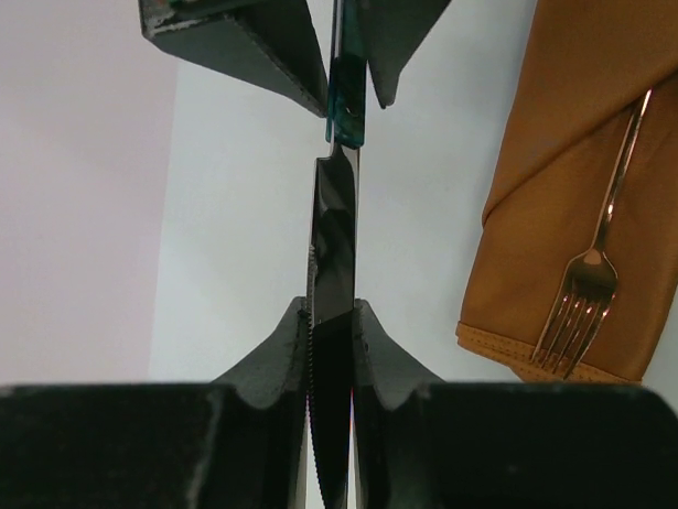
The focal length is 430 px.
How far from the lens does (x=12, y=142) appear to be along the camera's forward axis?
0.560 metres

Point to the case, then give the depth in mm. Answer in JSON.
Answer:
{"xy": [577, 154], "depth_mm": 203}

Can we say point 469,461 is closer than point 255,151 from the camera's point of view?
Yes

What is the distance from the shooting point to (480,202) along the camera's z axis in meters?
0.261

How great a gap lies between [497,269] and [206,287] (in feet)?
1.473

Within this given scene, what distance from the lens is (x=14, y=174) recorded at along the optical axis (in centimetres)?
57.5

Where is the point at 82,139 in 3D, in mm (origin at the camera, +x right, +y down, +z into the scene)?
(-364, -164, 605)

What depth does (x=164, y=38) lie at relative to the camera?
97mm

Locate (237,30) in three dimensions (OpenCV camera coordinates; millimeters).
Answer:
(-22, -49, 94)

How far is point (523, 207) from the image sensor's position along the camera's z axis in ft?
0.732

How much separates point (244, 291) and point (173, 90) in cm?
35.5

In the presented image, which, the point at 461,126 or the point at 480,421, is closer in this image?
the point at 480,421

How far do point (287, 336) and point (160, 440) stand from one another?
75 millimetres

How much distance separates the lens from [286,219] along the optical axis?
430 millimetres

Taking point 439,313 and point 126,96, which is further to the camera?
point 126,96

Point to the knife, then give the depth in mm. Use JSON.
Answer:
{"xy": [335, 231], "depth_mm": 131}

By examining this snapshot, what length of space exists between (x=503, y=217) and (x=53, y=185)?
62.7cm

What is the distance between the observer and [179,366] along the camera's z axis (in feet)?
2.259

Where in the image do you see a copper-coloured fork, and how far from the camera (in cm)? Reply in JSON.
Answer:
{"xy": [582, 298], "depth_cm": 20.6}

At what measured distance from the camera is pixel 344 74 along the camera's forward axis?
13.1 cm
